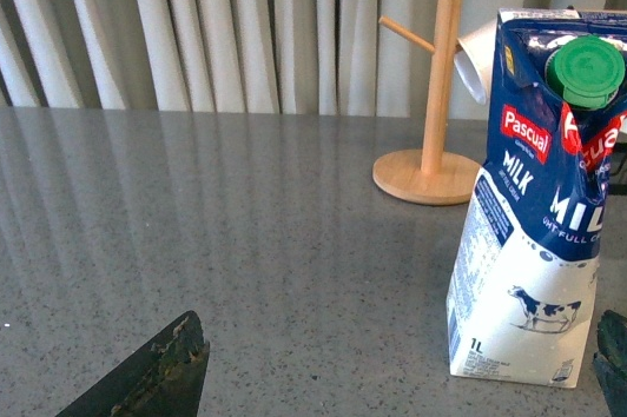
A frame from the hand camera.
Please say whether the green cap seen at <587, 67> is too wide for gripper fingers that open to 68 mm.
No.
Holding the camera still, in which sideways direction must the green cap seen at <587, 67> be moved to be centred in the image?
Left.
